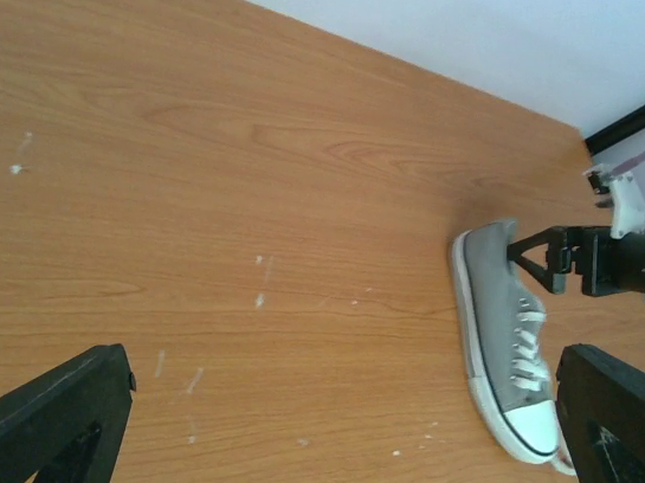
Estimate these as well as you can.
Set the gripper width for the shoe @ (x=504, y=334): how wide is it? 8.0 centimetres
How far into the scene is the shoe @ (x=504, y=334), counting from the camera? The shoe @ (x=504, y=334) sits about 49.5 centimetres away.
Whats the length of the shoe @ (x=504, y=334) It's 25.1 centimetres long.
